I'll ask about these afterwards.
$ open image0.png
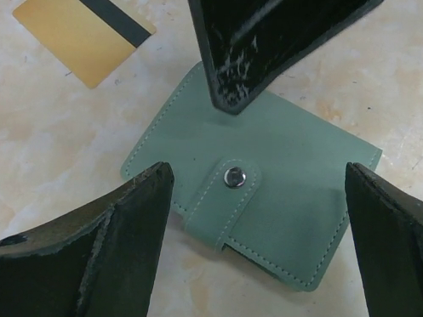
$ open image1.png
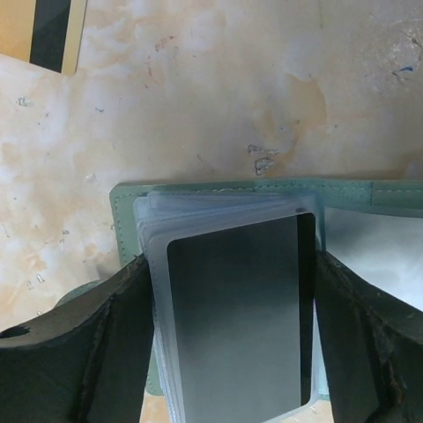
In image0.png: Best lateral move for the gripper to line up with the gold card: left.
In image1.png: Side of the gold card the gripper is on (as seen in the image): right
